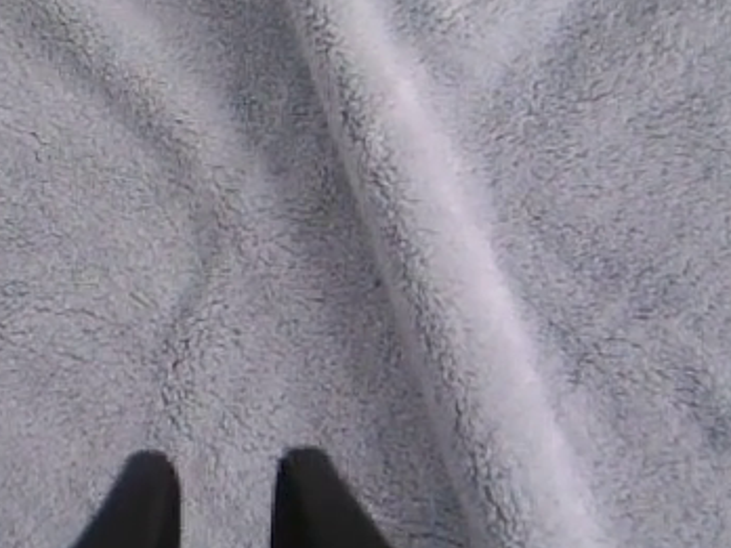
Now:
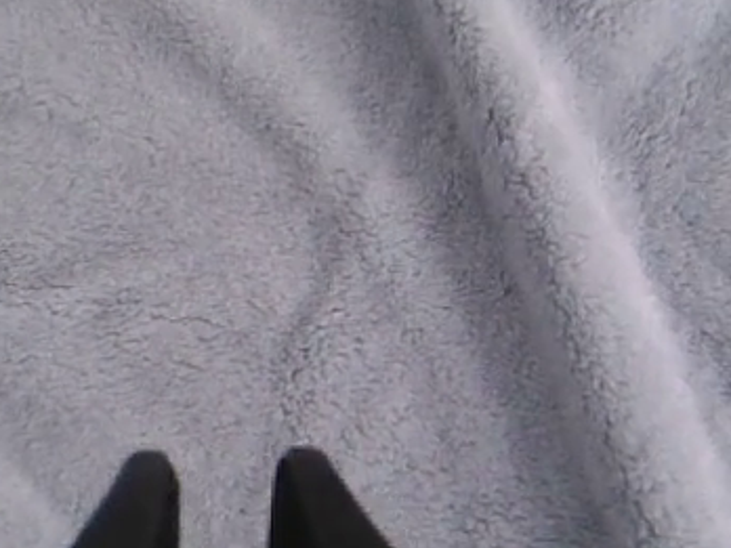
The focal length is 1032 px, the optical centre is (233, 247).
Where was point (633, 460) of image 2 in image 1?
[481, 447]
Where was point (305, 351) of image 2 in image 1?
[186, 342]
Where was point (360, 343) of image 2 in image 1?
[237, 334]
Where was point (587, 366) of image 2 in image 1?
[437, 357]
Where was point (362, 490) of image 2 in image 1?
[240, 476]
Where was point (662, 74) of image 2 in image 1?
[517, 76]
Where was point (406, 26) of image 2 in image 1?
[279, 27]
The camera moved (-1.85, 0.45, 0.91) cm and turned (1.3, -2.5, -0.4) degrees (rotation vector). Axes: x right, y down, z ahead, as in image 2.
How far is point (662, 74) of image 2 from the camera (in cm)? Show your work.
Match in image 1: (517, 76)
Lens distortion: small
Corrected for the turn = (517, 76) rotated by (-1.3, 2.5, 0.4) degrees = (566, 100)
Disparity in x = 566 - 662 = -96 px
Pixels from centre = 566 - 233 = 333 px
Depth = (focal length · move right - pixels from centre · move ahead) / disparity = (1032 · (-1.85) - 333 · 0.91) / (-96) = (-1909.2 - 303.03) / (-96) = -2212.23 / (-96) = 23.0 cm
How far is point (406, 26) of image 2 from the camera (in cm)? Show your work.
Match in image 1: (279, 27)
Lens distortion: small
Corrected for the turn = (279, 27) rotated by (-1.3, 2.5, 0.4) degrees = (325, 51)
Disparity in x = 325 - 406 = -81 px
Pixels from centre = 325 - 233 = 92 px
Depth = (focal length · move right - pixels from centre · move ahead) / disparity = (1032 · (-1.85) - 92 · 0.91) / (-81) = (-1909.2 - 83.72) / (-81) = -1992.92 / (-81) = 24.6 cm
